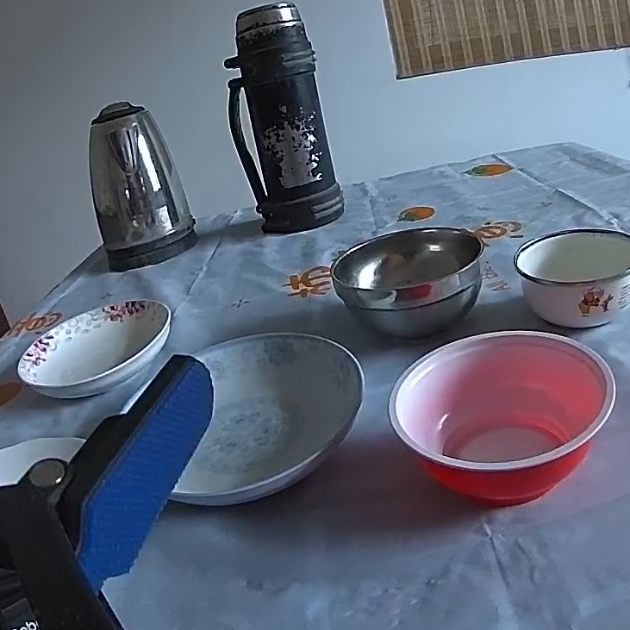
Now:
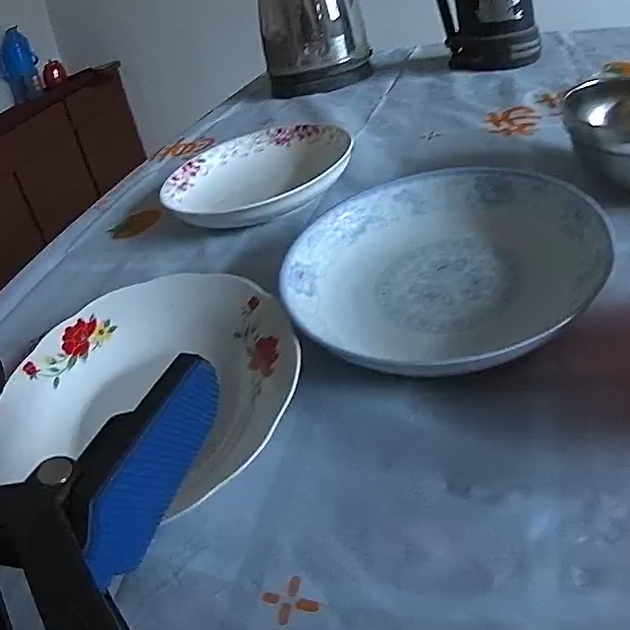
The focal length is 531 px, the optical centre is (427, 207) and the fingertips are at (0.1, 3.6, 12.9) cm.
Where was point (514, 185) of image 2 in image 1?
[294, 347]
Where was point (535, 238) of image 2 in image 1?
[311, 389]
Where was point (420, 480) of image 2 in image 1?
[226, 581]
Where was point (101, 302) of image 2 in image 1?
out of view
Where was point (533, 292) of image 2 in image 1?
[308, 434]
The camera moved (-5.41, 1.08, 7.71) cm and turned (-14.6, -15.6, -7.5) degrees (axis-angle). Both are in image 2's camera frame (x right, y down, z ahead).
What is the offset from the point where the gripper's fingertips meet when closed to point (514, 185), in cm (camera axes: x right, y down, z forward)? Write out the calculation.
Match in image 1: (294, 347)
Lens distortion: too large to triangulate
Depth by eye ≈ 33.9 cm
Right of the camera = (x - centre x) * depth / focal length = (514 - 427) * 33.9 / 531 = 5.6 cm
Down from the camera = (y - centre y) * depth / focal length = (185 - 207) * 33.9 / 531 = -1.4 cm
Offset = (right, down, depth) - fingertips = (5.6, -1.4, 33.9) - (0.1, 3.6, 12.9) = (5.5, -5.0, 21.0) cm
Between the fingers? no
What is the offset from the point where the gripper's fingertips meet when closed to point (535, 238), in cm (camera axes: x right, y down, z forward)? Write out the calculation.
Match in image 1: (311, 389)
Lens distortion: too large to triangulate
Depth by eye ≈ 31.3 cm
Right of the camera = (x - centre x) * depth / focal length = (535 - 427) * 31.3 / 531 = 6.4 cm
Down from the camera = (y - centre y) * depth / focal length = (238 - 207) * 31.3 / 531 = 1.8 cm
Offset = (right, down, depth) - fingertips = (6.4, 1.8, 31.3) - (0.1, 3.6, 12.9) = (6.3, -1.8, 18.4) cm
Between the fingers? no
